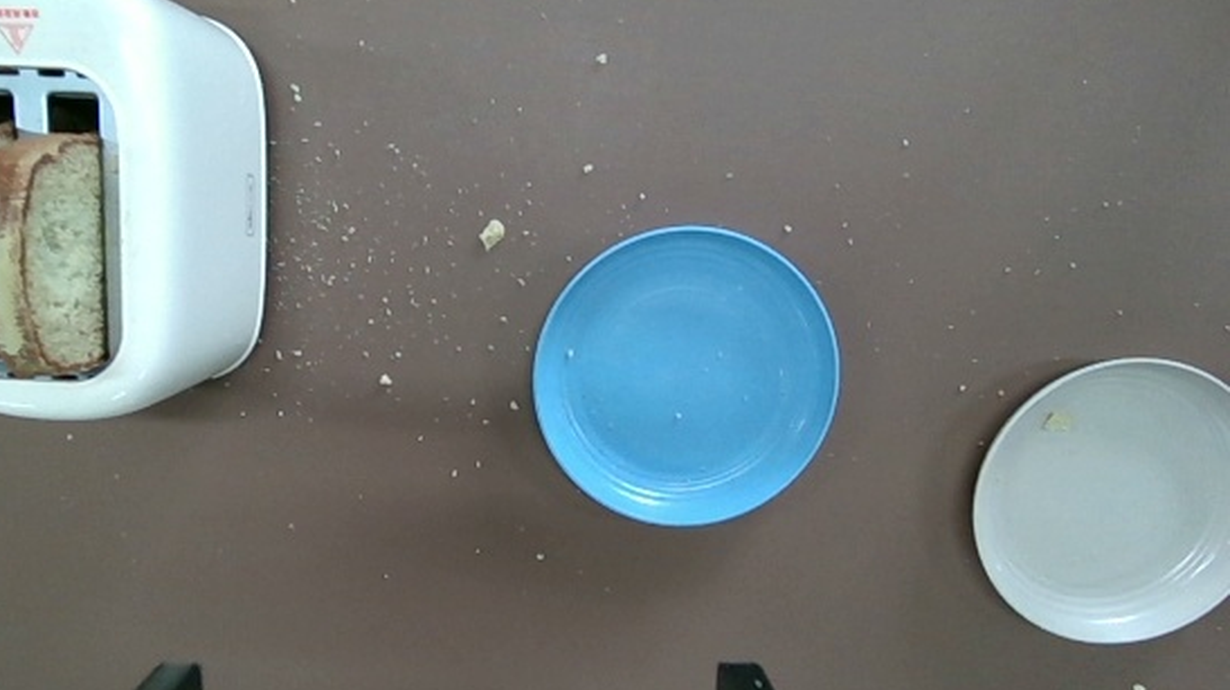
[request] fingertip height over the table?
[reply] 42.9cm.
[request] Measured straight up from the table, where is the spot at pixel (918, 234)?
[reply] 0.0cm.
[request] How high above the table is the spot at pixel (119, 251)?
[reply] 15.5cm.
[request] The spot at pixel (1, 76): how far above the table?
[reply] 15.8cm.
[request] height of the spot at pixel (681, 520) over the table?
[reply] 2.4cm.
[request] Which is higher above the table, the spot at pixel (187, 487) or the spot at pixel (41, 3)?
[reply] The spot at pixel (41, 3).
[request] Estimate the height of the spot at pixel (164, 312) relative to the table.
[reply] 15.4cm.
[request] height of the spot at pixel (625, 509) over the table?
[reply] 2.3cm.
